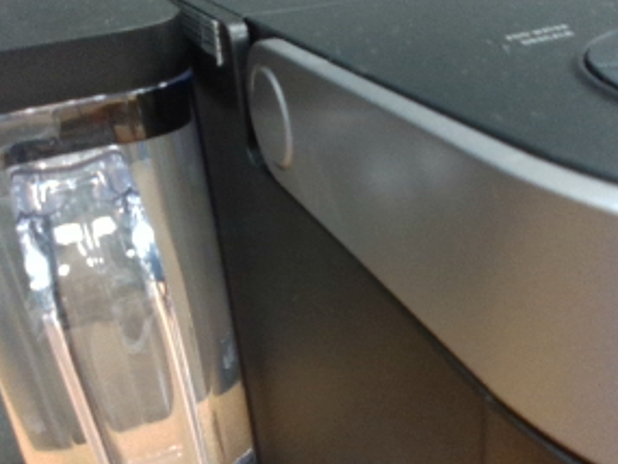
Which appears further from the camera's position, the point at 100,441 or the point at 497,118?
the point at 100,441

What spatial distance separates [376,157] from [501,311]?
34 mm

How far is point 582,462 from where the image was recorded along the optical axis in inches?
3.08

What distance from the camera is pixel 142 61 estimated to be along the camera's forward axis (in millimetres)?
168

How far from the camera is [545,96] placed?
94 mm

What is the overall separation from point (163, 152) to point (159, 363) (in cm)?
5.6

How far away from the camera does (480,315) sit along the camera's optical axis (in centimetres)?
8.6

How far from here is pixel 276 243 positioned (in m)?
0.166

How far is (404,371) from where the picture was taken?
116 millimetres

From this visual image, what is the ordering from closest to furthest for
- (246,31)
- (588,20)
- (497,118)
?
(497,118), (588,20), (246,31)

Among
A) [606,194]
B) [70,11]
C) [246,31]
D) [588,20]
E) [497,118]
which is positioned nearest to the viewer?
[606,194]

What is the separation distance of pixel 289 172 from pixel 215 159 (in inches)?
2.17

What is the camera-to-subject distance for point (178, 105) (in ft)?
0.594

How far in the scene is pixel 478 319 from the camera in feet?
0.284

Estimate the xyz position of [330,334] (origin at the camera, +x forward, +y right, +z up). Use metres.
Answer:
(0.147, 0.005, -0.023)

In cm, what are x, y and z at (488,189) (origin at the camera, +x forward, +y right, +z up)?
(7.8, 2.1, 0.5)

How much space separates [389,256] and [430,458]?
1.47 inches

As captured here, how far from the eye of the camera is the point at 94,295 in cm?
15.8

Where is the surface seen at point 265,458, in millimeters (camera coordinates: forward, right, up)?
(246, -16, -83)

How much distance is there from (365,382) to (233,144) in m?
0.075

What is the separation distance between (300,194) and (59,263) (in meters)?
0.059

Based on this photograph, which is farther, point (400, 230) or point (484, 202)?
point (400, 230)

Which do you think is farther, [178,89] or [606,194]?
[178,89]
